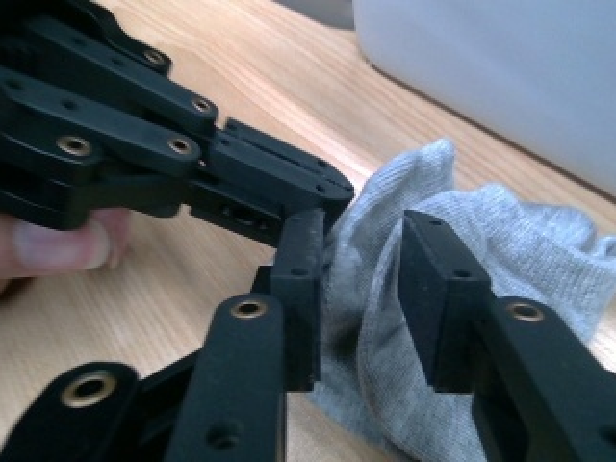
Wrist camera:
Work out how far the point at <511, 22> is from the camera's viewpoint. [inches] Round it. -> 5 inches.
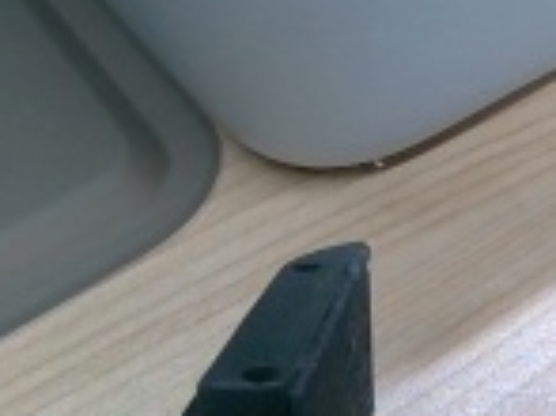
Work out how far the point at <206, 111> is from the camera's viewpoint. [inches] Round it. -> 7 inches.
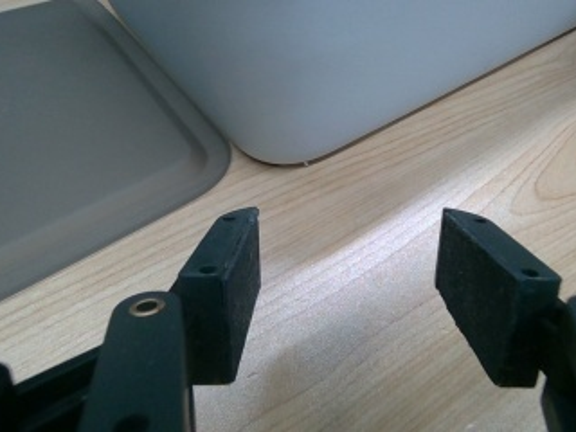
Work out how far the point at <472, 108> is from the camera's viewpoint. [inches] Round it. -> 8 inches.
